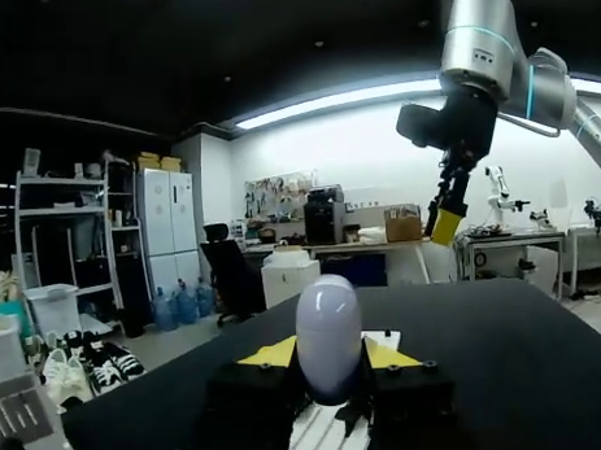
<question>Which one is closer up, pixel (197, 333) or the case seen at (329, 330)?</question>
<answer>case seen at (329, 330)</answer>
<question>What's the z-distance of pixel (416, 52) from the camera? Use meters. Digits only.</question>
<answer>2.55</answer>
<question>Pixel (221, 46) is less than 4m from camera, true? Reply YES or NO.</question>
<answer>YES</answer>
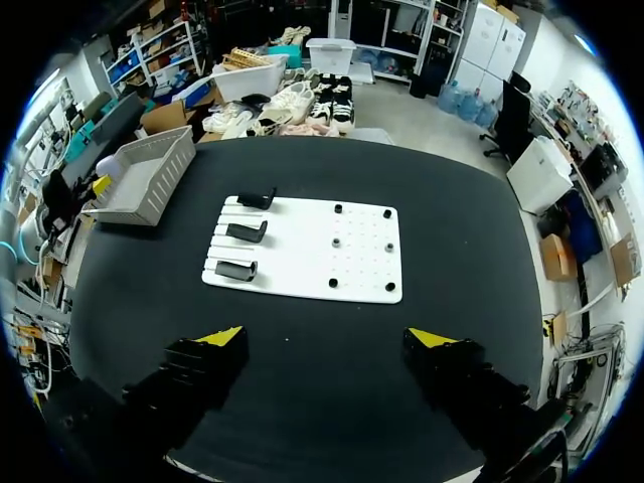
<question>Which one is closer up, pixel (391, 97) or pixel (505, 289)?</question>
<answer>pixel (505, 289)</answer>
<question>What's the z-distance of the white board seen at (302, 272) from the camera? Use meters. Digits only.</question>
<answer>0.30</answer>
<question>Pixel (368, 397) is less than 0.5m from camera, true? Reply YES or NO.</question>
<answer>YES</answer>
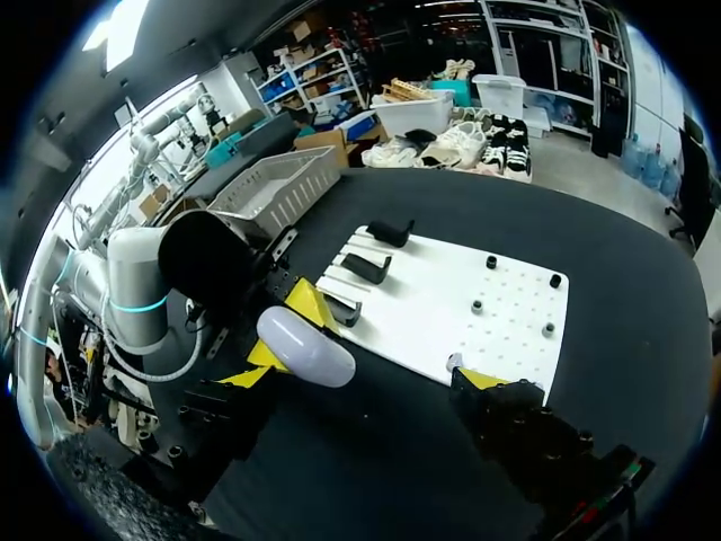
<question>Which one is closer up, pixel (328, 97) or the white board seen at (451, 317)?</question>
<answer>white board seen at (451, 317)</answer>
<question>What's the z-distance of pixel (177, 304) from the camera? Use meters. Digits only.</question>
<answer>0.46</answer>
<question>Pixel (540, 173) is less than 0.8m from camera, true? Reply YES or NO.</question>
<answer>NO</answer>
